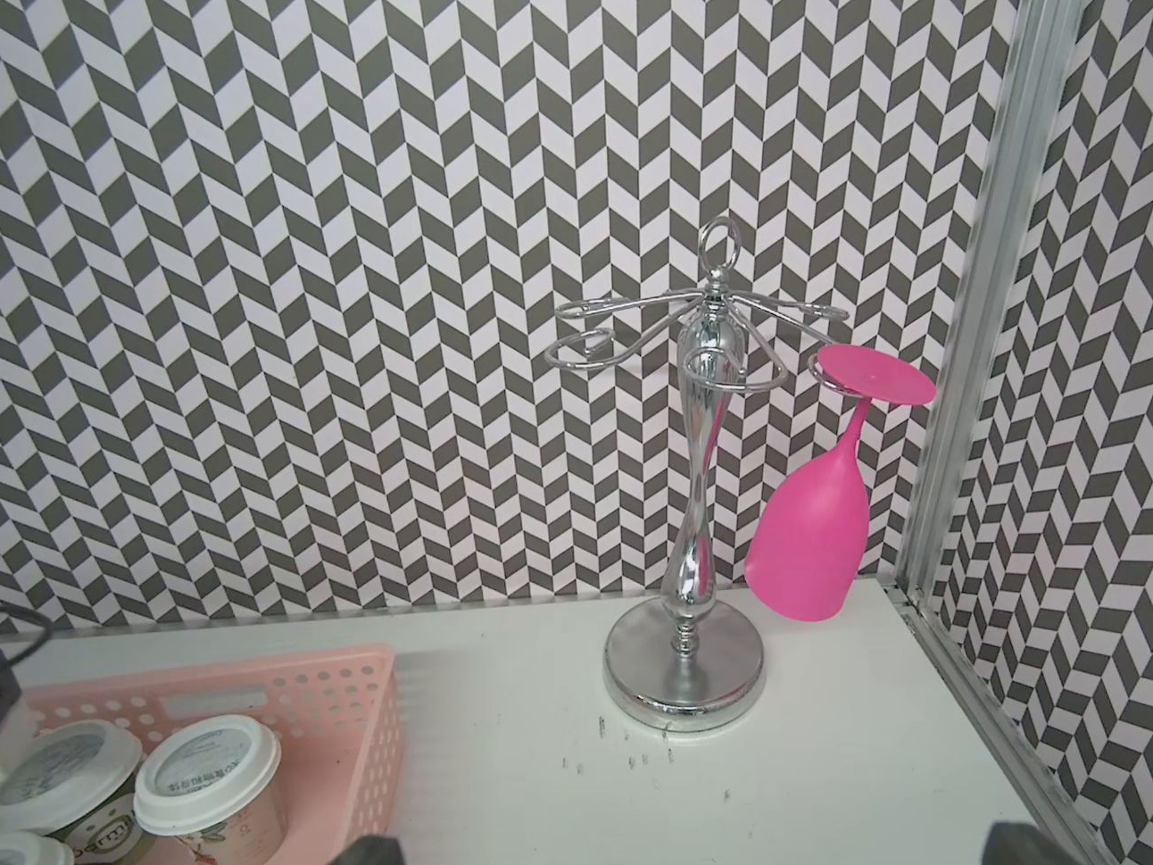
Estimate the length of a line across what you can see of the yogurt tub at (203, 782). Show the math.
True size ≈ 9.3 cm
Edges: (160, 745), (284, 834)
Size in the image = √((284 − 160)² + (834 − 745)²) = 153 px
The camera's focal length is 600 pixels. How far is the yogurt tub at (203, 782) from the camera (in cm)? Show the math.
Depth = focal length × true size / size in the image = 600 × 9.3 / 153 = 36.5 cm
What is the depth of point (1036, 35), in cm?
44.8
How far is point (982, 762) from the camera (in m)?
0.475
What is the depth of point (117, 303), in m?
0.467
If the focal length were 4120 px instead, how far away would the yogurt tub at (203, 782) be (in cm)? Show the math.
Depth = focal length × true size / size in the image = 4120 × 9.3 / 153 = 250.4 cm
